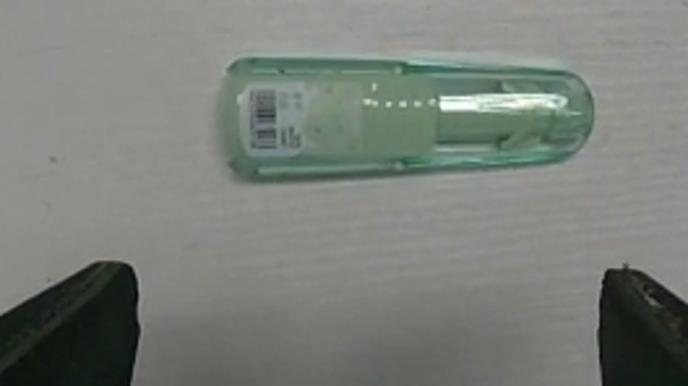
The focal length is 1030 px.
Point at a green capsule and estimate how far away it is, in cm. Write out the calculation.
Pixel: (407, 118)
Edge pixels: (220, 118), (592, 118)
Span in pixels = 592 - 220 = 372 px
Physical span ≈ 8.5 cm
Depth = focal length · physical span / span in pixels = 1030 · 8.5 / 372 = 23.5 cm
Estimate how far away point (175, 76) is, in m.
0.239
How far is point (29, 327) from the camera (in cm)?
11.5
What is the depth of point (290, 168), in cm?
23.2
